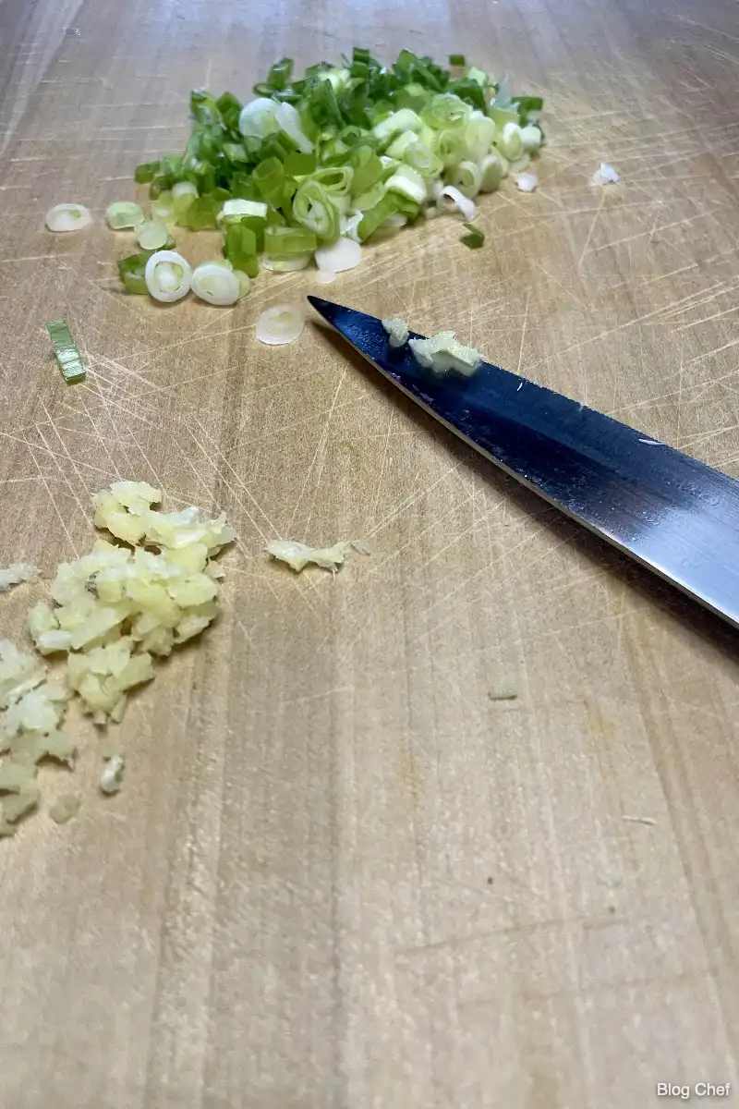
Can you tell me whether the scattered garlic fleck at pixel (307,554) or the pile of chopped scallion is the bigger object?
pile of chopped scallion

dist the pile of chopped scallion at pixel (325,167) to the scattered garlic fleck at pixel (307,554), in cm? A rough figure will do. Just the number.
10

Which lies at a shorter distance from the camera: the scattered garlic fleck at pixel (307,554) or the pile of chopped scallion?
scattered garlic fleck

